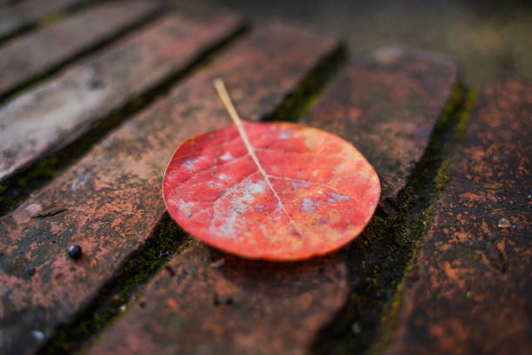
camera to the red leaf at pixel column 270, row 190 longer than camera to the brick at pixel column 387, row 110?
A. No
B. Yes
A. No
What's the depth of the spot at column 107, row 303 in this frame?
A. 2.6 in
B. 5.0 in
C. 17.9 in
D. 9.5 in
B. 5.0 in
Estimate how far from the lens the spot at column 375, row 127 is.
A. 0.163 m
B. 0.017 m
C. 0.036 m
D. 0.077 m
A. 0.163 m
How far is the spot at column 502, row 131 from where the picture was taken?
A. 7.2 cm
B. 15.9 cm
B. 15.9 cm
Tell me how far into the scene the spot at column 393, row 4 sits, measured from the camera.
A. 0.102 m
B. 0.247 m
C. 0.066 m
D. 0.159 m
B. 0.247 m
